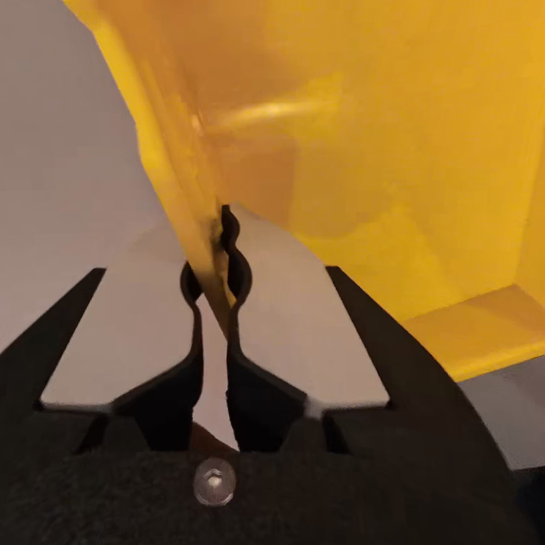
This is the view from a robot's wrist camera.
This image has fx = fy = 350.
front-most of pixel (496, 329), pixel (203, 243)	pixel (203, 243)
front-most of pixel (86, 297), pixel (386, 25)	pixel (86, 297)
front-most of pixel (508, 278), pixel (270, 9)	pixel (270, 9)
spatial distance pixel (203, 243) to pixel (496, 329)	243 millimeters
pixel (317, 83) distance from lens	169 millimeters
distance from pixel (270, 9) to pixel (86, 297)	144 millimeters
